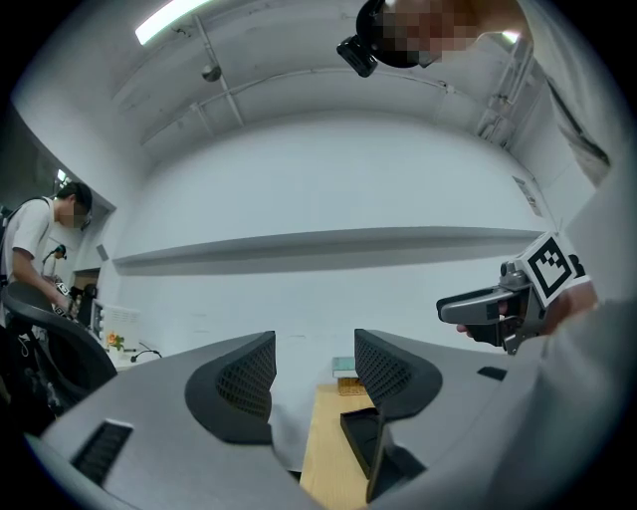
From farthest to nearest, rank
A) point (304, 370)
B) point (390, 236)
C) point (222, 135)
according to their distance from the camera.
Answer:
point (222, 135), point (390, 236), point (304, 370)

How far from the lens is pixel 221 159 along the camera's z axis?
114.1 cm

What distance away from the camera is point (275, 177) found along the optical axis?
933mm

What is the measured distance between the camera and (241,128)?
137.0cm

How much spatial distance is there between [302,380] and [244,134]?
2211 millimetres

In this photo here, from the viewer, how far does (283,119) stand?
1328mm

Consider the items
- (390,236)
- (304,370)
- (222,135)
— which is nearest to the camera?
(304,370)

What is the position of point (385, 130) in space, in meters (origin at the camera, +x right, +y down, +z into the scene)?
(0.621, -1.174, 1.081)

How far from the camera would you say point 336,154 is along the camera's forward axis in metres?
0.97

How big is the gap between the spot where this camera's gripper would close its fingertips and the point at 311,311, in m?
0.70

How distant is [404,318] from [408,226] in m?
0.49

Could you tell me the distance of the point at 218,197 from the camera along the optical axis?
93.5 centimetres

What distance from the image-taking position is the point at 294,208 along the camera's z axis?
81.7 cm

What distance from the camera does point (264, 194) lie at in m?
0.88

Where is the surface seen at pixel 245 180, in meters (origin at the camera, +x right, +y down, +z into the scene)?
(-0.535, -0.559, 0.963)

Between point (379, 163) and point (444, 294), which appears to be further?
point (379, 163)

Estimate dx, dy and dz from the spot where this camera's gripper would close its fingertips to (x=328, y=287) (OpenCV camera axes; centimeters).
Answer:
(4.8, 11.2, 69.9)

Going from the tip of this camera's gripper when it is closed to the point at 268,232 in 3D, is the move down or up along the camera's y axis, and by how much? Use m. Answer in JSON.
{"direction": "up", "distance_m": 0.186}

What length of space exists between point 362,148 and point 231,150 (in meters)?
1.24

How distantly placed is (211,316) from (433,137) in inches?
94.50

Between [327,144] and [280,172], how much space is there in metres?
0.47

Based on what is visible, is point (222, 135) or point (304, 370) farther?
point (222, 135)

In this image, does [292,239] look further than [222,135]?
No

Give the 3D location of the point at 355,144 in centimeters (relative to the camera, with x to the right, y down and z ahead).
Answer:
(29.3, -88.8, 100.6)

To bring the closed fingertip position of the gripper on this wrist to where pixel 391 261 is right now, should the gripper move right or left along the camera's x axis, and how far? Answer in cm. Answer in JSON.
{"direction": "right", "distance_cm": 41.6}

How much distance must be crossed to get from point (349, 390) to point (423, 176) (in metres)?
1.30

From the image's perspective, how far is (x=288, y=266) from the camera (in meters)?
0.87
